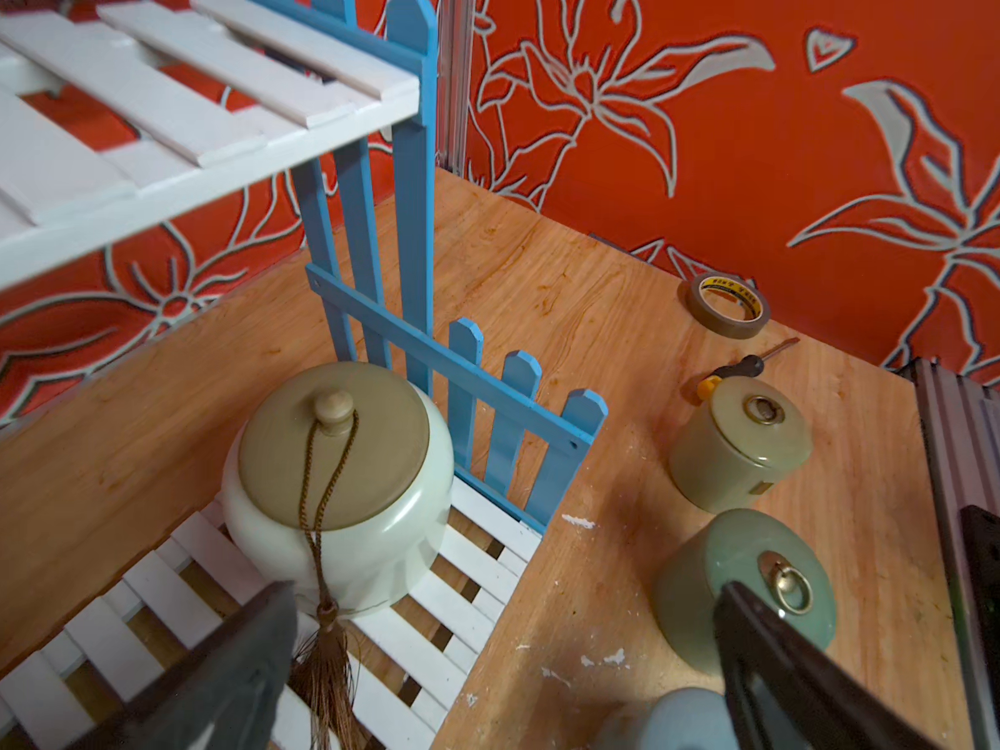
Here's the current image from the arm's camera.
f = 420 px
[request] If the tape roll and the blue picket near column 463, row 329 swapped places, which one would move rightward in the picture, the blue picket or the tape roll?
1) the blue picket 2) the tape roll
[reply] 1) the blue picket
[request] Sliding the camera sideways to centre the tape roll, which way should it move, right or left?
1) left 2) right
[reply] 2) right
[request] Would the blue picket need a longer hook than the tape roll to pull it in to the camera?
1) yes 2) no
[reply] 2) no
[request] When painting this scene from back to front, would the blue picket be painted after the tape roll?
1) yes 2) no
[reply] 1) yes
